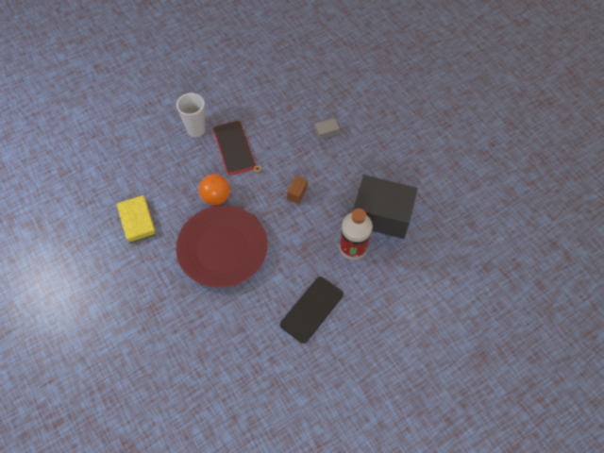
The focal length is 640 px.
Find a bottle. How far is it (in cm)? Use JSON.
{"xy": [355, 234], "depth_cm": 136.0}
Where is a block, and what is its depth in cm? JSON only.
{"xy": [327, 128], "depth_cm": 160.3}
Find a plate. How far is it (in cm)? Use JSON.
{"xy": [221, 246], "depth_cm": 146.6}
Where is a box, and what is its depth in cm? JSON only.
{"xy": [386, 205], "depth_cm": 143.4}
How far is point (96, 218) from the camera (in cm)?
150.3
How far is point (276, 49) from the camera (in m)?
1.76
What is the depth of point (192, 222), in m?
1.48
